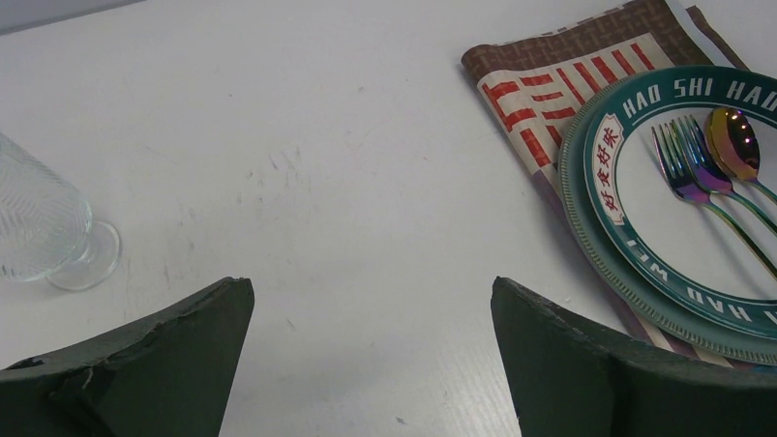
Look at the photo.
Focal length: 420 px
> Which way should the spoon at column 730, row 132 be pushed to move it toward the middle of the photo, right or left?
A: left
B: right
A
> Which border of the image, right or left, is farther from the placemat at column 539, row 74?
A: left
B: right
A
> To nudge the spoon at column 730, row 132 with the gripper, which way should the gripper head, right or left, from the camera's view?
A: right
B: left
A
